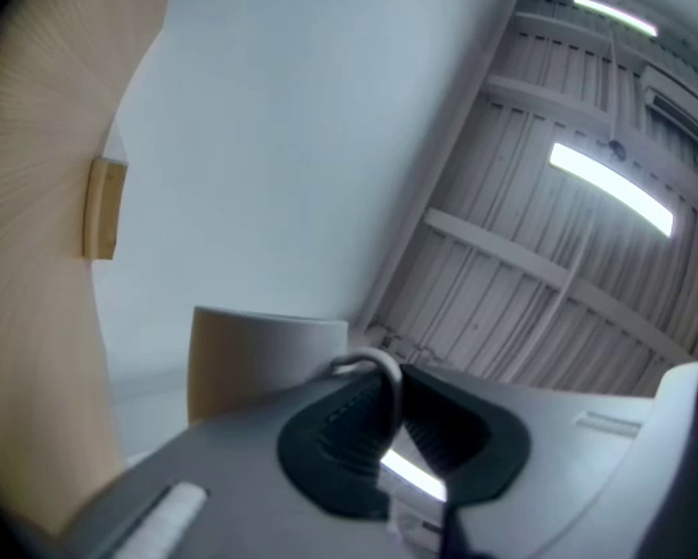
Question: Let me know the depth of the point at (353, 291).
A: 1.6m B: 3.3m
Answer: A

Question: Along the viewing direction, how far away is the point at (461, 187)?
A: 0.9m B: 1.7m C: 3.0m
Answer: B

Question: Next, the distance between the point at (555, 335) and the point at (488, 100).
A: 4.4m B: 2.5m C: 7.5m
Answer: B

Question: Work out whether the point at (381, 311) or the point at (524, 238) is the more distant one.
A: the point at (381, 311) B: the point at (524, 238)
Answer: A

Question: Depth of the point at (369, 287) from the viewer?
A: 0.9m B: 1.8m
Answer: B

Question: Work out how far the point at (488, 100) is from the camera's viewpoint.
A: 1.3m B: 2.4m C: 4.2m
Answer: A

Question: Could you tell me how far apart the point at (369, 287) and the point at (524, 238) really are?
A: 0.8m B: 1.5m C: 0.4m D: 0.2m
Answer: B

